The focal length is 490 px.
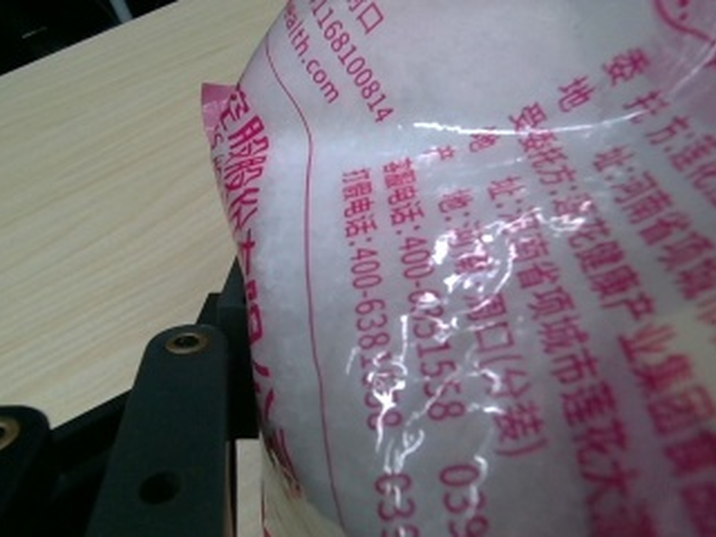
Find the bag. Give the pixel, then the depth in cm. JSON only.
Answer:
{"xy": [547, 258], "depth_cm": 7.0}

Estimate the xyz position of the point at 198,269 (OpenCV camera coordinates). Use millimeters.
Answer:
(-74, 1, 219)

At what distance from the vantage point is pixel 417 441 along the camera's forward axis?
6.2 centimetres

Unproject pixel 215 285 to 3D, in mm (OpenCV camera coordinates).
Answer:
(-64, 8, 213)

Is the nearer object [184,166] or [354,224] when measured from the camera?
[354,224]

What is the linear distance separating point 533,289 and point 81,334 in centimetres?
20.1

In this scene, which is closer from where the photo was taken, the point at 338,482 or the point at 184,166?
the point at 338,482

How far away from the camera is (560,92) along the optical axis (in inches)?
3.16

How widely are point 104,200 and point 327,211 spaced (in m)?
0.221

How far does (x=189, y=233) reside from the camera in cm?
23.4

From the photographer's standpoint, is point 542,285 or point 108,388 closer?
point 542,285

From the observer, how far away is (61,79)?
0.349 m

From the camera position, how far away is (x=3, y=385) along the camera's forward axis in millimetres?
193

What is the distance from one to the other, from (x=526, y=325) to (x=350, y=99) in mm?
53

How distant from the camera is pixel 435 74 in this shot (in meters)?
0.087

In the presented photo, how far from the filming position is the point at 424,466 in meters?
0.061

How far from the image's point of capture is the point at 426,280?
0.074 meters
